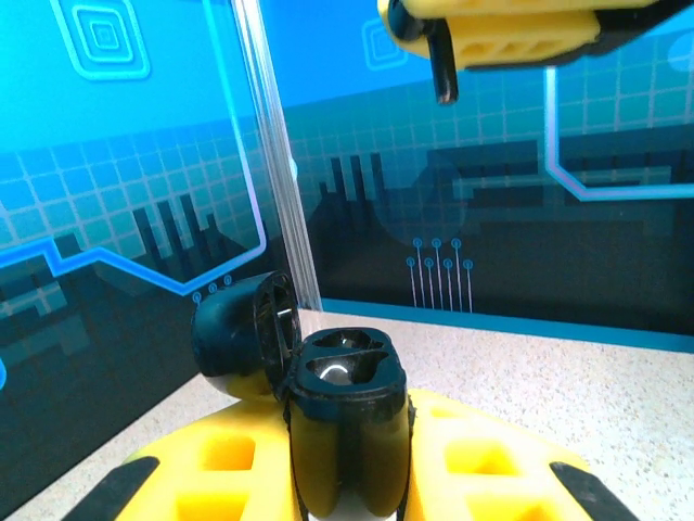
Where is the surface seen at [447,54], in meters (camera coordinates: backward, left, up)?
(-0.106, -0.025, 0.052)

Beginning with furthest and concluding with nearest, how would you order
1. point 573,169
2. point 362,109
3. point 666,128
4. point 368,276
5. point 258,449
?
point 368,276
point 362,109
point 573,169
point 666,128
point 258,449

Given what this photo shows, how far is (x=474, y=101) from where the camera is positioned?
25.38 inches

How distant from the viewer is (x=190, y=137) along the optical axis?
0.703 metres

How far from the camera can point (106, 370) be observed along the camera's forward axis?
596 mm

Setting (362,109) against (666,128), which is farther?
(362,109)

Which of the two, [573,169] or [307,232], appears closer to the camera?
[573,169]

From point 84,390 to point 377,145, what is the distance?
592mm

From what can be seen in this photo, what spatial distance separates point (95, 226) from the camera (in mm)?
579

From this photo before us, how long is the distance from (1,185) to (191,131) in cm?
28.8

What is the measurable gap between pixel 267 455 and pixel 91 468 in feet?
2.076

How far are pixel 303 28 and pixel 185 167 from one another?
32.2 centimetres

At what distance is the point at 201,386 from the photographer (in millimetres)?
688

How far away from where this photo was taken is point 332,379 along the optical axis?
7.3 centimetres

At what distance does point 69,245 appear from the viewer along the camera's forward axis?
21.75 inches

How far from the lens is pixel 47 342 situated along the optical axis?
1.744ft

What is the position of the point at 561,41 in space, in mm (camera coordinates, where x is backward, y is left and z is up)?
(-120, -62, 63)

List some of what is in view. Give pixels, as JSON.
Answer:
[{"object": "black charging case", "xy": [345, 382]}]
